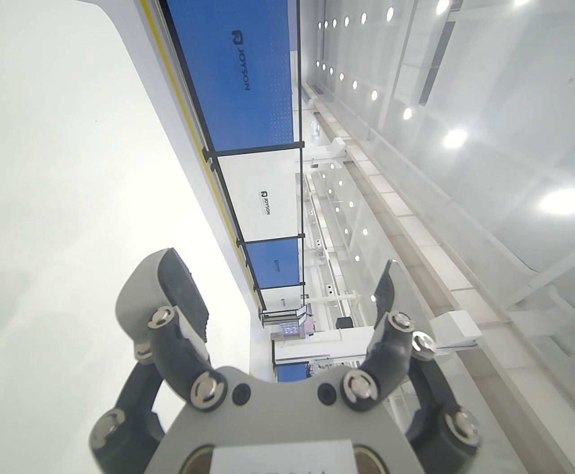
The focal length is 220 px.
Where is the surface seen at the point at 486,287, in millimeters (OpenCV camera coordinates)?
(3109, 560, 3074)

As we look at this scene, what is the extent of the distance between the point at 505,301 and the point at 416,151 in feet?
9.396

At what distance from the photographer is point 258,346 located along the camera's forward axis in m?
3.276

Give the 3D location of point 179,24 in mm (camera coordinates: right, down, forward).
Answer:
(-767, -1654, 1432)

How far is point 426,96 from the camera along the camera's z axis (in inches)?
137.40

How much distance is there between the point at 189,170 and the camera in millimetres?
1651

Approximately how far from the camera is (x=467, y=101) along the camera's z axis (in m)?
2.756

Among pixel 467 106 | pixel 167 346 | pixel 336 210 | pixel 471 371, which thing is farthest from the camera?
pixel 336 210

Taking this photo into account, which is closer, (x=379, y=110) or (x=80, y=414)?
(x=80, y=414)

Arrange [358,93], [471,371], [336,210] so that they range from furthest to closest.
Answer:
[336,210] > [358,93] > [471,371]

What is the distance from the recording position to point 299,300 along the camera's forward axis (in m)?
3.693

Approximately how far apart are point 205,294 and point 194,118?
1946 mm

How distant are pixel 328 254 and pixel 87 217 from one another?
622.3 cm

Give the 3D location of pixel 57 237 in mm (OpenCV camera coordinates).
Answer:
(-216, -13, 189)

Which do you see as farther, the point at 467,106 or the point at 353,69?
the point at 353,69

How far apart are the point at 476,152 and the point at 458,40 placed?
62.45 inches

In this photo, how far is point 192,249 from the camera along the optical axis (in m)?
0.453

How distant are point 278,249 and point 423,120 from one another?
347.3cm

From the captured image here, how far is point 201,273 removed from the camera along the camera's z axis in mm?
485

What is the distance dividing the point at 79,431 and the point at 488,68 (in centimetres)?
431.3

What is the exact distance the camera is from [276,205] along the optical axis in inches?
93.32

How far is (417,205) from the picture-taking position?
4088 mm

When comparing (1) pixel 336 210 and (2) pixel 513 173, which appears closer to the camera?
(2) pixel 513 173
